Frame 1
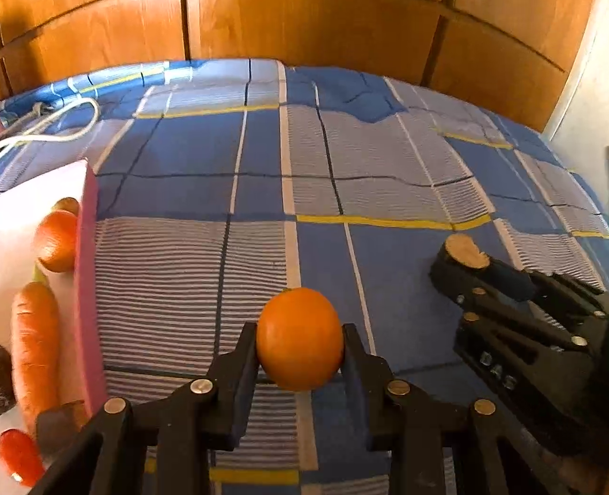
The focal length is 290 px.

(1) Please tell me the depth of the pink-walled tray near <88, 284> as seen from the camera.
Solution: 128 millimetres
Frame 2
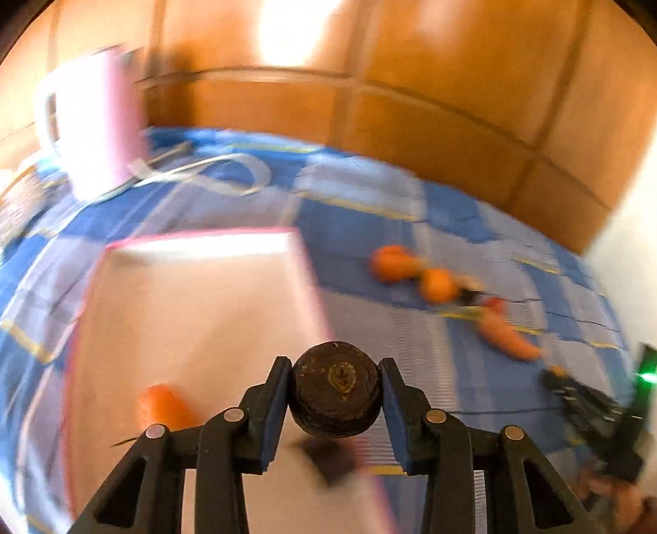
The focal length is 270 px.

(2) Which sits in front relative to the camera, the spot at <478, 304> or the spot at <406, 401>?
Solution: the spot at <406, 401>
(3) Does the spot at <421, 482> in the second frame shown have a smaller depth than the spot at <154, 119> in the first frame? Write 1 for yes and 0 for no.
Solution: 1
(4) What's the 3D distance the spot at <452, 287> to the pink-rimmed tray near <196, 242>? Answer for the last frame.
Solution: 253 millimetres
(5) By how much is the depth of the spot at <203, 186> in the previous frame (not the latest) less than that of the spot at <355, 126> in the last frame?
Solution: 219 millimetres
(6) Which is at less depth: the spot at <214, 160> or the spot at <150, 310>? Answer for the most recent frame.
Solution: the spot at <150, 310>
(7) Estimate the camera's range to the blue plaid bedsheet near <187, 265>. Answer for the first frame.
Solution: 163 millimetres
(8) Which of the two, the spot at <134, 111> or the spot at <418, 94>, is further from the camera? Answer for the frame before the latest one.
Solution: the spot at <418, 94>
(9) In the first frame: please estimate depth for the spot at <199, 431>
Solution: 59 millimetres
